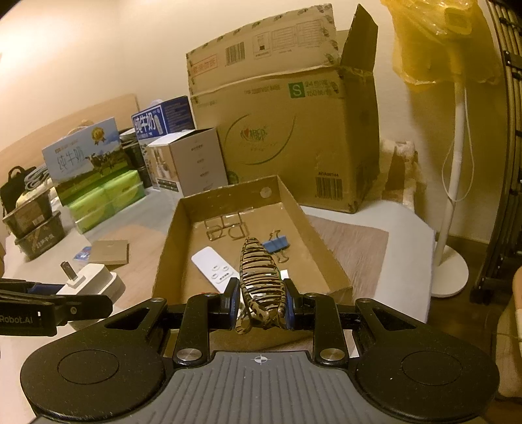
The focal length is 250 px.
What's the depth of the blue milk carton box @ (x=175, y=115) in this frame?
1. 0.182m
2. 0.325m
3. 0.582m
3.
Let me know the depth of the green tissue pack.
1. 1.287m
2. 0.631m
2.
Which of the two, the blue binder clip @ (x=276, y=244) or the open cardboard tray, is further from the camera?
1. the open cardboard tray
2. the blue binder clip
1.
